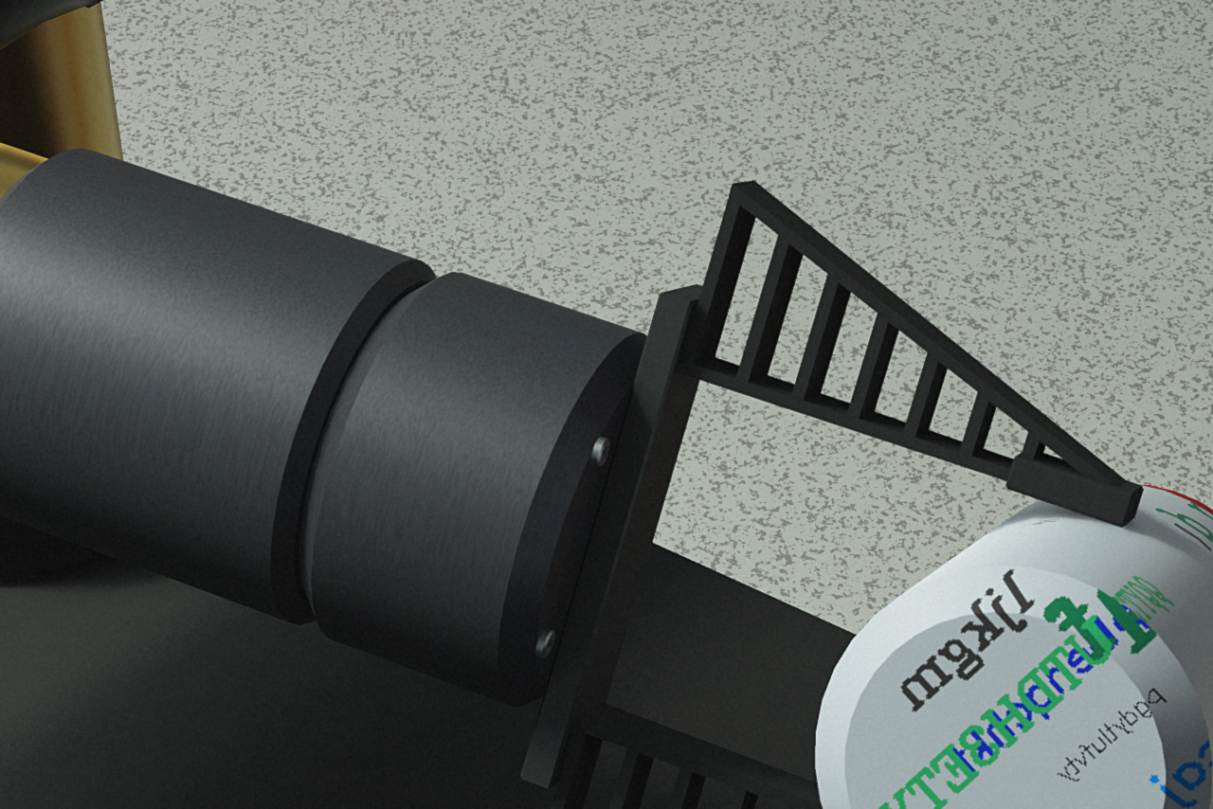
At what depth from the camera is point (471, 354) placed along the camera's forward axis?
22.11 inches

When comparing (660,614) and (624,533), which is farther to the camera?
(660,614)

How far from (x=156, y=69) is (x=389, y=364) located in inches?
59.77

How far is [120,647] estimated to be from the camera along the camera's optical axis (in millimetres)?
750

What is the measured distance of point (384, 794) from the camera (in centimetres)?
71.6

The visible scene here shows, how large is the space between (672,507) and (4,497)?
116.5 centimetres

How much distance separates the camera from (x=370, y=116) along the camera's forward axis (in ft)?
6.59

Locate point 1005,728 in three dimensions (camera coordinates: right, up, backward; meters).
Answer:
(0.059, -0.048, -0.498)

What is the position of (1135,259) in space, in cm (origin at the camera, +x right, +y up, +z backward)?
(29.7, 8.2, -189.2)

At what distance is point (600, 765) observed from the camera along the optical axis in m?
0.72

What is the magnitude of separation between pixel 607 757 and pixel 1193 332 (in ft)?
3.84

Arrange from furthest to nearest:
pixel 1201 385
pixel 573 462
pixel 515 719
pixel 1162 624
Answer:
pixel 1201 385 → pixel 515 719 → pixel 573 462 → pixel 1162 624

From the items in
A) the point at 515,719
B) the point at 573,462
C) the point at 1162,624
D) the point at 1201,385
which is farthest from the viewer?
the point at 1201,385

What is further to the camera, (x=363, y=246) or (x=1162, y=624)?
(x=363, y=246)

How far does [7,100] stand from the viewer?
70.5 cm

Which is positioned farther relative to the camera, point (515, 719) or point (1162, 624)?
point (515, 719)

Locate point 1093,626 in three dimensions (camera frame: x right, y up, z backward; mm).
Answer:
(71, -33, -494)

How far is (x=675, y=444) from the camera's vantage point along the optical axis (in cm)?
58.2

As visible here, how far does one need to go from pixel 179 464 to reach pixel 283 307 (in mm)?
32

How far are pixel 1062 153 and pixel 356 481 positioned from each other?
1.45 metres

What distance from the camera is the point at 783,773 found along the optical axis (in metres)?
0.58

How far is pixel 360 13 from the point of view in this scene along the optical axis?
208.8cm

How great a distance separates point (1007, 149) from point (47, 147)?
1.30m
